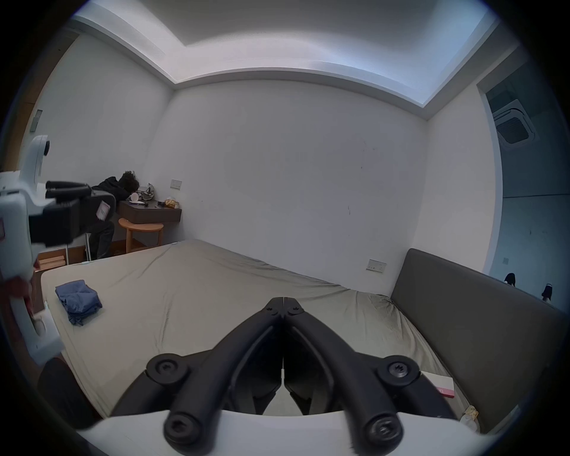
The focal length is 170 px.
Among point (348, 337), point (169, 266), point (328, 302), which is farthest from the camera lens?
point (328, 302)

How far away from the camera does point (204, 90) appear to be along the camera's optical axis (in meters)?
1.47

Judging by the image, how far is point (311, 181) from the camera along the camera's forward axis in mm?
1378

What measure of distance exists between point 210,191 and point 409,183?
1887mm

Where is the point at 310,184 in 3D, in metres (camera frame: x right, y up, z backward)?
(0.213, 0.372, -1.381)

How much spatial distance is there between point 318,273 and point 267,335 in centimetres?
142.5

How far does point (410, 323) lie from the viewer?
2.761 feet

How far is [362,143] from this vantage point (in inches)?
50.43

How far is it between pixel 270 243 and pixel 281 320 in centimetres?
139.6

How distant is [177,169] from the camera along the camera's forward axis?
1587 millimetres

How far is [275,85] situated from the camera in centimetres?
134.7

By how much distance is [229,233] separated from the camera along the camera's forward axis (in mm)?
1531

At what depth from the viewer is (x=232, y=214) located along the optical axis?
4.958 feet

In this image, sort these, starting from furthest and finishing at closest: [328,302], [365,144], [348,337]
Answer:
1. [365,144]
2. [328,302]
3. [348,337]

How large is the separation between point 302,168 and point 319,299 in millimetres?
1046

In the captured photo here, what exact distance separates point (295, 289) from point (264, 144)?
1.26m

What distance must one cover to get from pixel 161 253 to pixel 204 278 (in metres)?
0.43

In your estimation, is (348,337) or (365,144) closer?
(348,337)

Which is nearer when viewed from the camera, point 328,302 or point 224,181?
point 328,302

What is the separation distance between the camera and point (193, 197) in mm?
1573

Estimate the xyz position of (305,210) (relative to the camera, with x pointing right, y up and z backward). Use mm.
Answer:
(173, 146, -1404)

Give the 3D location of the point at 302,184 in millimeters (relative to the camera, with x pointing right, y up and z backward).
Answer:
(144, 368, -1392)

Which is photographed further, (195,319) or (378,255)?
(378,255)
